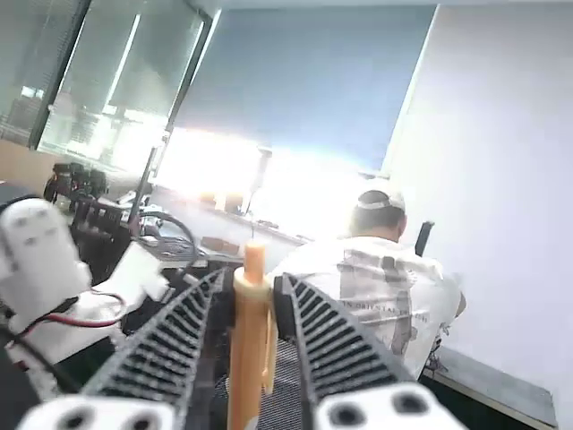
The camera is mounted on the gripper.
The surface at 52,135 has a depth from the camera of 2.9 m.
Between the surface at 36,22 and the surface at 508,138, the object deeper in the scene is the surface at 36,22.
The surface at 326,119 sits 2.5 m from the camera.
The camera sees the surface at 492,326 at a depth of 1.8 m.
Along the camera's viewing axis, the surface at 244,55 is 3.0 m out.
The actual distance between the surface at 261,143 and the surface at 36,22 is close to 1.8 m.
Along the camera's viewing axis, the surface at 261,143 is 2.7 m out.
